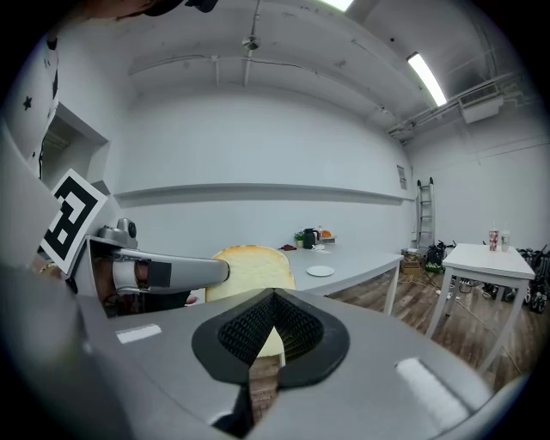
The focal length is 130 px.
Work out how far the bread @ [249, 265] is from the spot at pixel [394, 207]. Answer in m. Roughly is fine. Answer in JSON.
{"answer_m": 3.2}
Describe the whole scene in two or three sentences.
A fisheye view looks out over a gripper with dark, textured jaws, with what looks like a slice of bread just beyond it and a grey arm-like part reaching in from the left. Behind it is a white room with a long table carrying a white plate and some small items. On the right are a smaller white table, a ladder against the wall and a wood-look floor.
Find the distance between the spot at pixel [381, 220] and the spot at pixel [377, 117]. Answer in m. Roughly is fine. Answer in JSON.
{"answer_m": 2.1}
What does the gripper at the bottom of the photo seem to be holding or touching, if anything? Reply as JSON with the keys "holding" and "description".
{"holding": true, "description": "a narrow brown object, possibly a handle, between the dark jaws"}
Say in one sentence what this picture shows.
It shows a wide-angle view from a gripper in a white room with tables, with what looks like a slice of bread in front of it.
